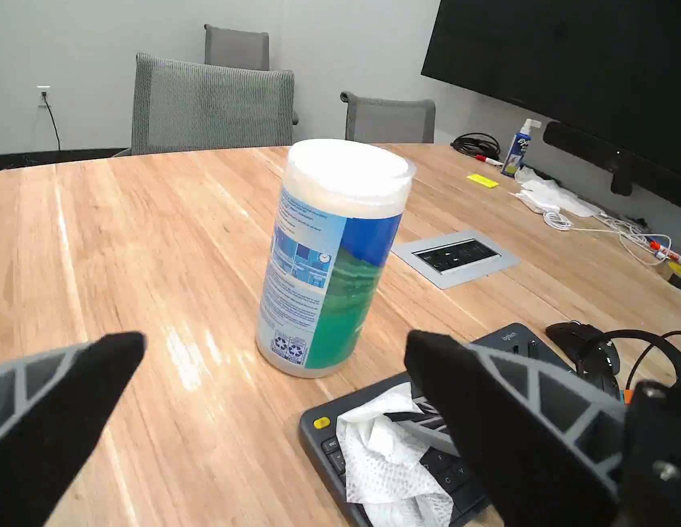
front-most of the spot at pixel (x=165, y=145), the spot at pixel (x=345, y=82): the spot at pixel (x=165, y=145)
front-most of the spot at pixel (x=46, y=169), the spot at pixel (x=486, y=407): the spot at pixel (x=486, y=407)
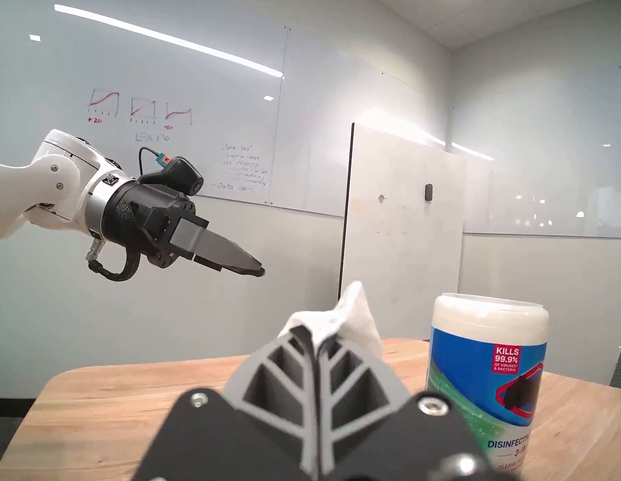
front-most of the spot at pixel (x=54, y=384), the spot at pixel (x=554, y=17): the spot at pixel (x=54, y=384)
front-most of the spot at pixel (x=24, y=363), the spot at pixel (x=611, y=436): the spot at pixel (x=611, y=436)
